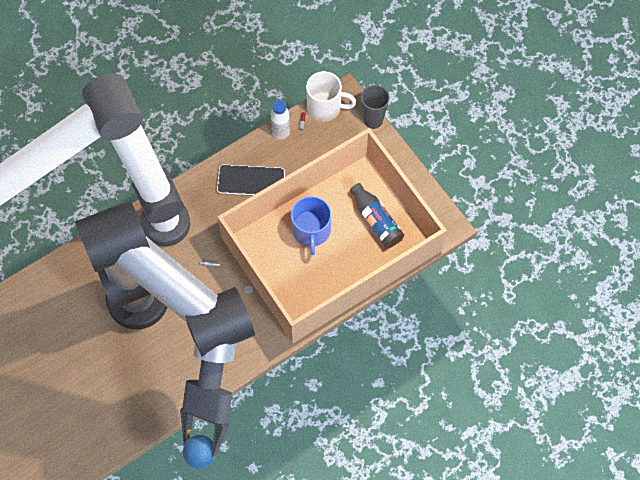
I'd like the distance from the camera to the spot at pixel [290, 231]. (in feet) 9.2 ft
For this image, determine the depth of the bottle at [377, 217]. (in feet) 9.0 ft
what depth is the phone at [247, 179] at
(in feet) 9.3 ft
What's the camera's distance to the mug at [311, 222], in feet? 9.2 ft
